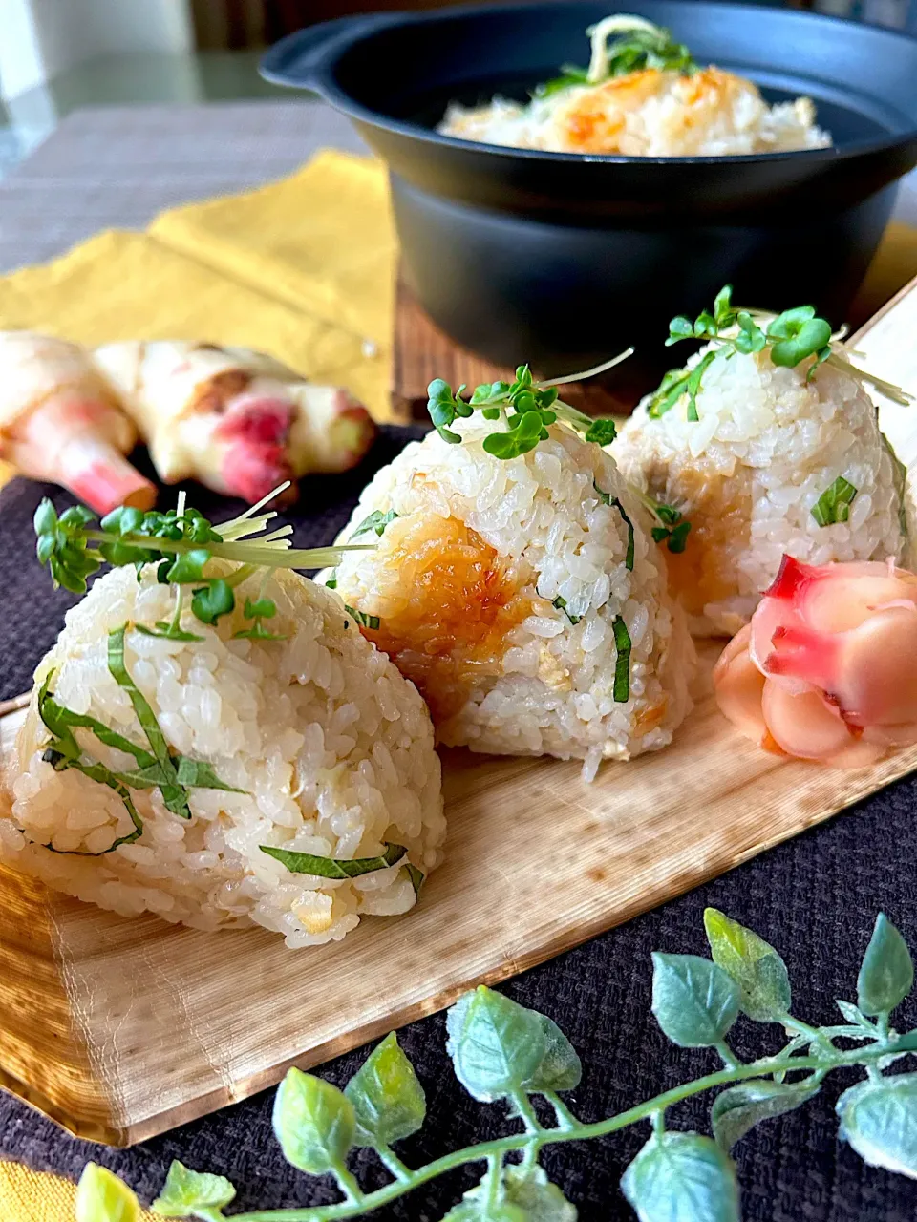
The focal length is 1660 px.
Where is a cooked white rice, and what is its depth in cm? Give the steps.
Location: (647, 118)
Opposite edges: (441, 122), (812, 118)
Apparent span = sqrt((812 - 441)**2 + (122 - 118)**2) = 371 px
Actual span ~ 9.6 cm
Distance = focal length * actual span / apparent span = 1660 * 9.6 / 371 = 43.0 cm
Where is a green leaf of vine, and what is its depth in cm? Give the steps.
Location: (385, 1096)
Opposite edges: (383, 1146), (390, 1031)
Apparent span = sqrt((390 - 383)**2 + (1146 - 1031)**2) = 115 px
Actual span ~ 1.7 cm
Distance = focal length * actual span / apparent span = 1660 * 1.7 / 115 = 24.5 cm
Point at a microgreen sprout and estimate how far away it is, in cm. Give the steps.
Location: (179, 557)
Opposite edges: (39, 541), (370, 549)
Apparent span = sqrt((370 - 39)**2 + (549 - 541)**2) = 331 px
Actual span ~ 5.2 cm
Distance = focal length * actual span / apparent span = 1660 * 5.2 / 331 = 26.1 cm
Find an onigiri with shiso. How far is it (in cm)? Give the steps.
Location: (521, 583)
Opposite edges: (433, 385), (624, 759)
Apparent span = sqrt((624 - 433)**2 + (759 - 385)**2) = 420 px
Actual span ~ 7.7 cm
Distance = focal length * actual span / apparent span = 1660 * 7.7 / 420 = 30.4 cm
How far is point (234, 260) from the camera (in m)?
0.587
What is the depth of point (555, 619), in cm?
30.1
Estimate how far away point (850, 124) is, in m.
0.478
